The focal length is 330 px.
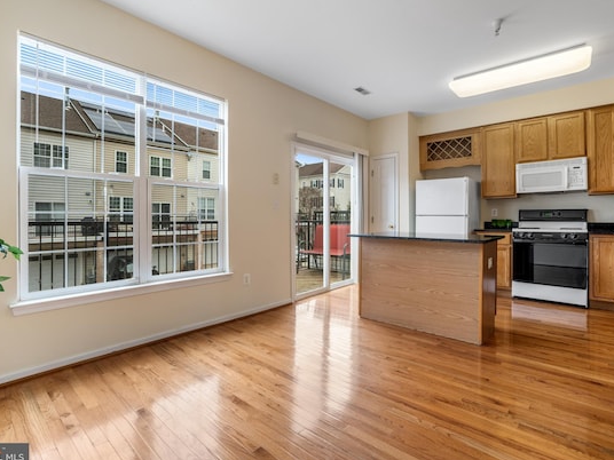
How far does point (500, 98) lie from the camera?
4467 millimetres

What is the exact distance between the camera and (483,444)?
1.54m

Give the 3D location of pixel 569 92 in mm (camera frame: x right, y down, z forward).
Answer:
(3320, -1744, 4004)

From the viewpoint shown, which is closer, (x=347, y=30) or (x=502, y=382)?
(x=502, y=382)

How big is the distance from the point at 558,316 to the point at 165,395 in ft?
12.9

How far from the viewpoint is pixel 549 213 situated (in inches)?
170

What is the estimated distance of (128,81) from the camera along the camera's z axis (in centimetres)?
280

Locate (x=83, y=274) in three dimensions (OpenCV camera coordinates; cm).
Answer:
(-174, 34, 261)

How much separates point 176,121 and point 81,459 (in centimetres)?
262

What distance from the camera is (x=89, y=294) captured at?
8.31ft

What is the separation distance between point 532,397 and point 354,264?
140 inches

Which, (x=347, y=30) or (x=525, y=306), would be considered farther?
(x=525, y=306)

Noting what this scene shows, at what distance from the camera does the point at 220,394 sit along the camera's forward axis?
6.70 feet

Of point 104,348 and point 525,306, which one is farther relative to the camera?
point 525,306

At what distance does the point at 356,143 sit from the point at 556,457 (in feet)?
14.6

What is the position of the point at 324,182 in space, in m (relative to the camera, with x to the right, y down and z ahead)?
(0.27, -0.70, 4.79)

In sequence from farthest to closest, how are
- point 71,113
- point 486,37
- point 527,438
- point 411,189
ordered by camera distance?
point 411,189, point 486,37, point 71,113, point 527,438

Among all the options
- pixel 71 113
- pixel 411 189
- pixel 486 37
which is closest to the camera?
pixel 71 113

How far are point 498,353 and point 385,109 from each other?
12.1 feet

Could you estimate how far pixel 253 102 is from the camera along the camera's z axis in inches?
144

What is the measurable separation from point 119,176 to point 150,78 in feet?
3.04

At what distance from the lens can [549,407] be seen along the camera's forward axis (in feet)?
6.00

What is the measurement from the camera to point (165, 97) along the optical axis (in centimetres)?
304
